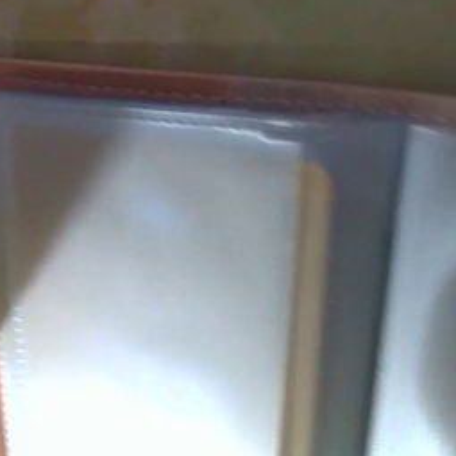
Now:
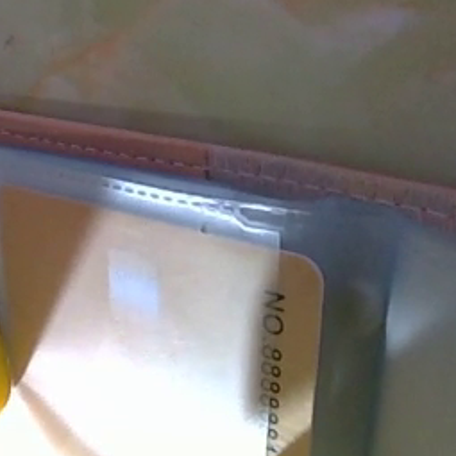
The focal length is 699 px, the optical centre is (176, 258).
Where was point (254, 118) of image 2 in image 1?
[324, 22]
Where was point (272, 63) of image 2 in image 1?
out of view
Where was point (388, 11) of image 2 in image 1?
out of view
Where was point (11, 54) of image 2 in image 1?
out of view
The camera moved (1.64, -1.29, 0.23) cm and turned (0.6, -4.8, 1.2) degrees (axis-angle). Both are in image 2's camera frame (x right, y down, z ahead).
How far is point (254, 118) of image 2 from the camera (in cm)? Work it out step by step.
In image 1: (324, 22)
Lens distortion: small
With the camera's turn undone = (324, 22) rotated by (-0.6, 4.8, -1.2) degrees = (381, 21)
Shift in x = 381 - 254 = 127 px
Pixels from centre = 381 - 176 = 205 px
Depth = (focal length × move right - pixels from centre × move ahead) / shift = (699 × 1.64 - 205 × 0.23) / 127 = (1146.36 - 47.15) / 127 = 1099.21 / 127 = 8.7 cm
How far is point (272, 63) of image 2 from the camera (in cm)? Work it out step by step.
In image 1: out of view, so can't triangulate
Depth by eye ≈ 8.2 cm
